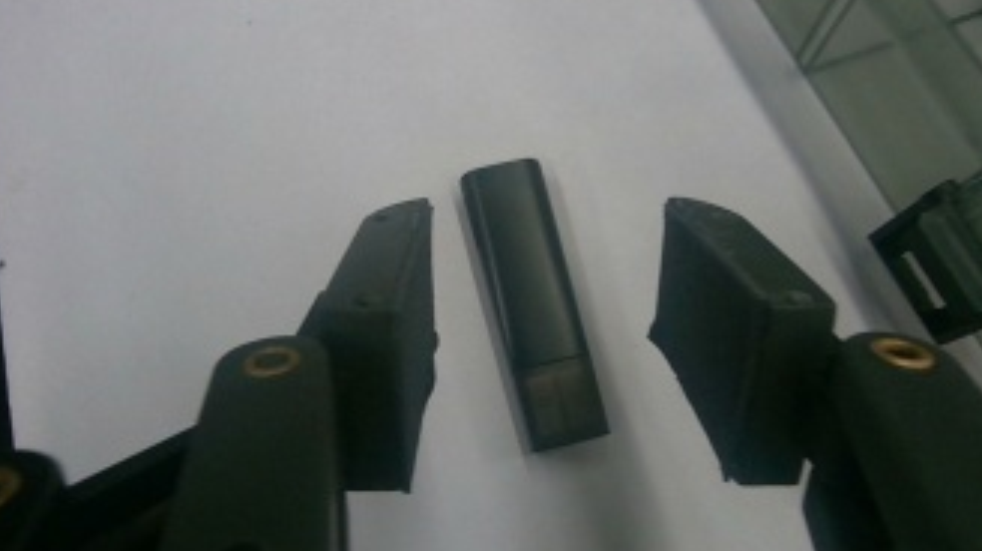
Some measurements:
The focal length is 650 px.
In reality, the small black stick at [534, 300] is 16 mm wide.
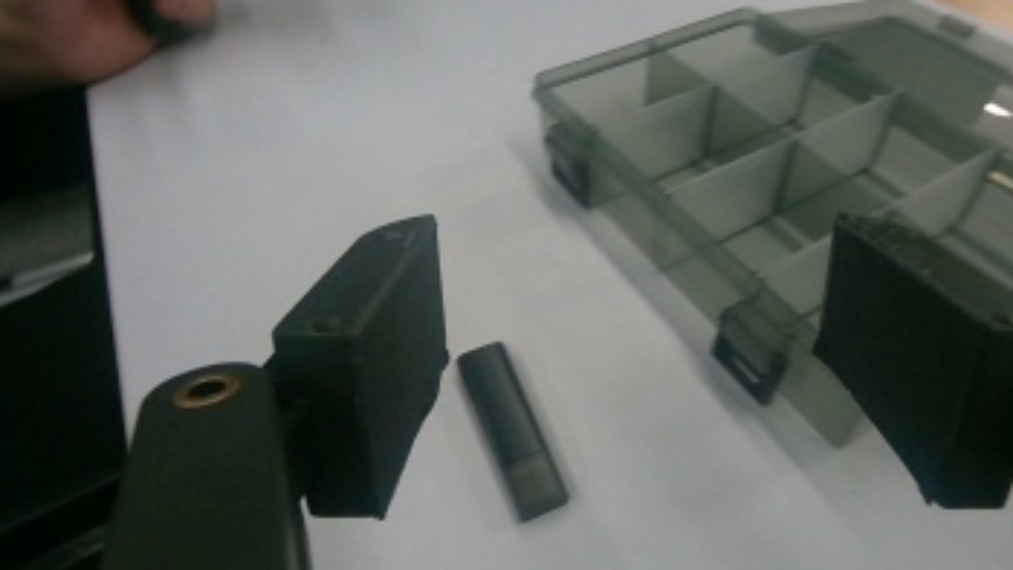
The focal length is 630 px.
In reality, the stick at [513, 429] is 16 mm wide.
